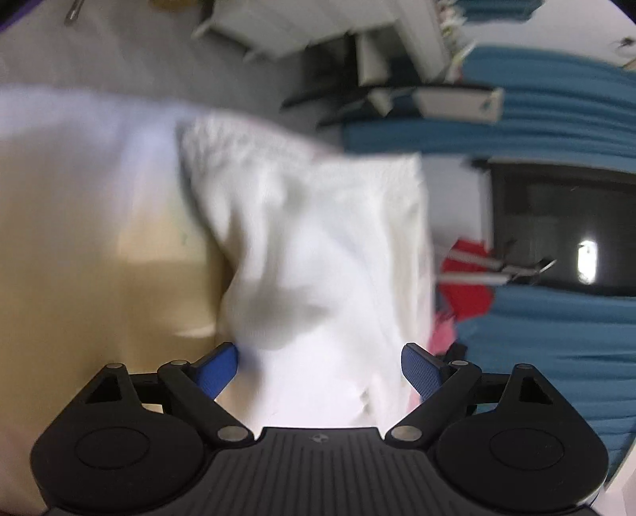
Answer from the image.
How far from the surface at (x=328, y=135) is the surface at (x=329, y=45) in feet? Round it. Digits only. 2
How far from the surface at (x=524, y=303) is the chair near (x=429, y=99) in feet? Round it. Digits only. 5
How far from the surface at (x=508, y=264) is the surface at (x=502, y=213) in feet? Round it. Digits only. 2
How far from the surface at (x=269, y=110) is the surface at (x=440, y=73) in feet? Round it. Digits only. 3
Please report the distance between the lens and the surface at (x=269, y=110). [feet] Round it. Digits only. 4
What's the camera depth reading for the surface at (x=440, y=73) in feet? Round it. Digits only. 4
